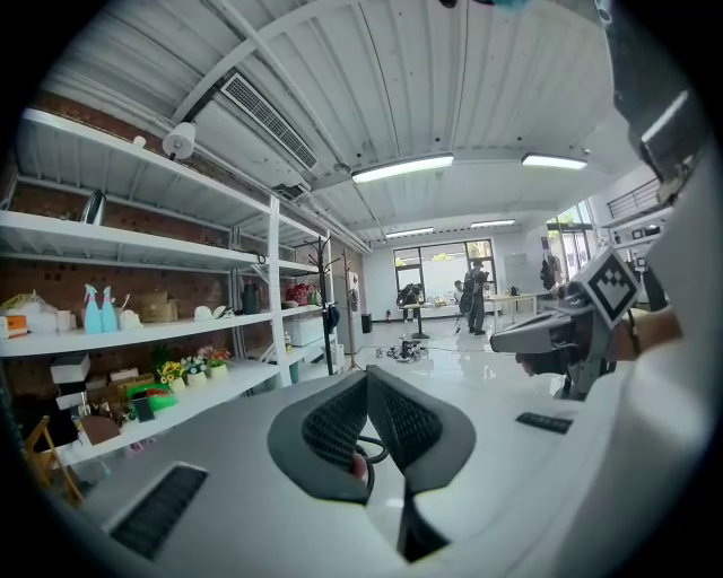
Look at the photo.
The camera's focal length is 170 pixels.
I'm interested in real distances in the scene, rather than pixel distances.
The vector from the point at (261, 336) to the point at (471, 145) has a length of 3.54 m.
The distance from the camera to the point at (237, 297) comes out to 1.43 m.
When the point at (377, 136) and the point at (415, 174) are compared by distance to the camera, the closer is the point at (377, 136).
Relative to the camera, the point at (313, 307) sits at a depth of 1.74 m.
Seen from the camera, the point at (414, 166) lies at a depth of 1.62 m.
